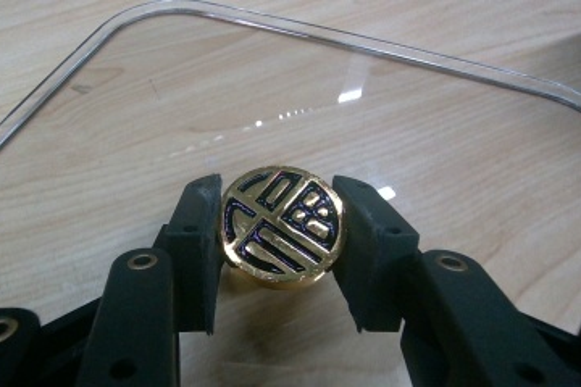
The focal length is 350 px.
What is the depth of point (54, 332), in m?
0.064
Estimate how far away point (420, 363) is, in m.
0.068
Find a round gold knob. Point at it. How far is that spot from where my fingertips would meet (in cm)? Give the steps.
Where the fingertips would meet: at (273, 217), depth ≈ 11.4 cm
Round gold knob: at (283, 226), depth ≈ 9.1 cm
Ahead = object depth - fingertip depth = 9.1 - 11.4 = -2.3 cm
Right of the fingertips ≈ 0.1 cm
Down from the fingertips ≈ 0.1 cm
Straight-line distance = √(ahead² + right² + down²) = √((-2.3)² + 0.1² + 0.1²) = 2.3 cm
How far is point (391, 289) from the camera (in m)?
0.077
